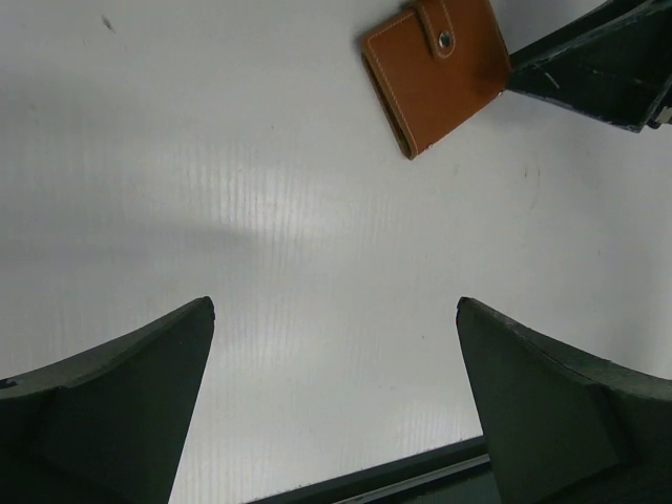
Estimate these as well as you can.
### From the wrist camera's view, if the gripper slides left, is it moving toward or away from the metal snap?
Away from.

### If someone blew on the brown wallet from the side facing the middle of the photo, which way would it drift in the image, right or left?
Right.

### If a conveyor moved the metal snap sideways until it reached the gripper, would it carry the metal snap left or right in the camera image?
Left.

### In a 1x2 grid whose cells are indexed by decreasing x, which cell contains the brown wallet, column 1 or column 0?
Column 0.

